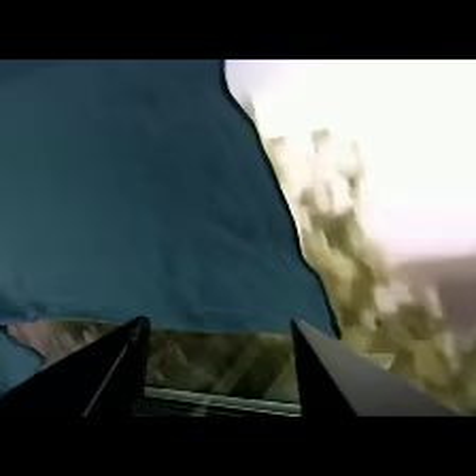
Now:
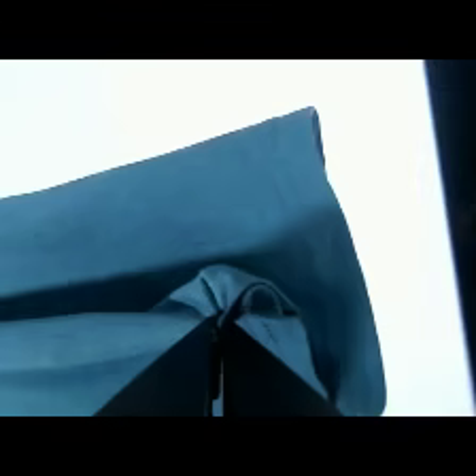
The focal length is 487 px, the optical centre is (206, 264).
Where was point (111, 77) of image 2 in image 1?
out of view
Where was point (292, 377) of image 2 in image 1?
on the gripper
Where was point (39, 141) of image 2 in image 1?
out of view
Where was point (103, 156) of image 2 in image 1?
out of view
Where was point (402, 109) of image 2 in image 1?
out of view
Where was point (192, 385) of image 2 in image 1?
on the gripper
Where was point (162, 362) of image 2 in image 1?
on the gripper
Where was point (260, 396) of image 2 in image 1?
on the gripper
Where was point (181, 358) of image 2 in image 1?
on the gripper
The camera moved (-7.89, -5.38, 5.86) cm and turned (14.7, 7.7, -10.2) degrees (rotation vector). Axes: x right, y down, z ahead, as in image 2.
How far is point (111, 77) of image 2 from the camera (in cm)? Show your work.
Match in image 1: out of view, so can't triangulate
Depth by eye: about 24.8 cm
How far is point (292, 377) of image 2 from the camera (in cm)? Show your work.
Match in image 1: it moves with the camera, so can't triangulate
Depth by eye: about 11.7 cm
